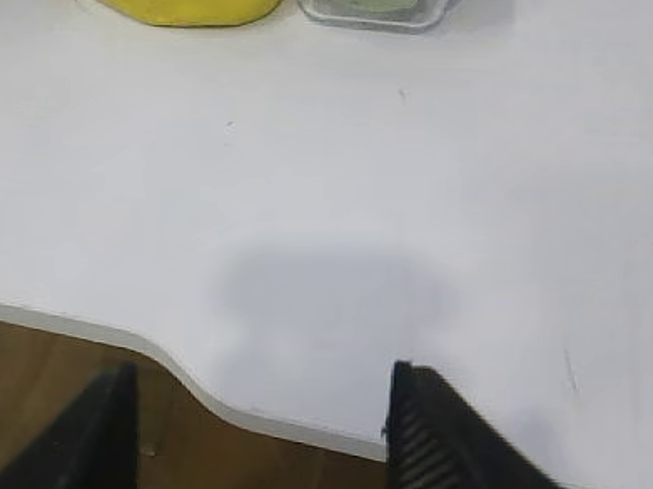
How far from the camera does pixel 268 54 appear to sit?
44.5 centimetres

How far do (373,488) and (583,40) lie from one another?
32.37 inches

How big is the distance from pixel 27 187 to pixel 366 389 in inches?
7.33

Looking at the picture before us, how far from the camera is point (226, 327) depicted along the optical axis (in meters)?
0.349

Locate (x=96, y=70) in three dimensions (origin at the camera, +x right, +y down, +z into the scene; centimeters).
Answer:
(-12.1, -9.2, 42.6)

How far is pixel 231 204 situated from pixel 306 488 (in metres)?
0.839

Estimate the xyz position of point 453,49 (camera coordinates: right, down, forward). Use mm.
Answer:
(69, -107, 456)

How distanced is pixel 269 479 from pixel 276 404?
857mm

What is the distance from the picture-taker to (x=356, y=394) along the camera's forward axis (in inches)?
13.27

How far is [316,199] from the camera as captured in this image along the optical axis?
392 mm

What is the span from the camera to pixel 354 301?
36.2cm

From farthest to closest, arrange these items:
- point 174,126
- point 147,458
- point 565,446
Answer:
point 147,458
point 174,126
point 565,446

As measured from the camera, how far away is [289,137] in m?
0.411

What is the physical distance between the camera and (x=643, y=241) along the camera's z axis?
0.393 metres

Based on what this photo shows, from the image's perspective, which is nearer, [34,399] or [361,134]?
[361,134]

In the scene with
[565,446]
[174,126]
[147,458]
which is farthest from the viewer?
[147,458]

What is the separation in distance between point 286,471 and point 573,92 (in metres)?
0.836

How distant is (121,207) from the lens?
380 mm

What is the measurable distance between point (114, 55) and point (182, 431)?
0.835 meters

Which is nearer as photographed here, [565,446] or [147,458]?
[565,446]

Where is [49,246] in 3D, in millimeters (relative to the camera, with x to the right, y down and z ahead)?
(-126, 1, 365)

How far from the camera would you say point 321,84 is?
43.3cm

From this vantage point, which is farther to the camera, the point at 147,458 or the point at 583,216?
the point at 147,458
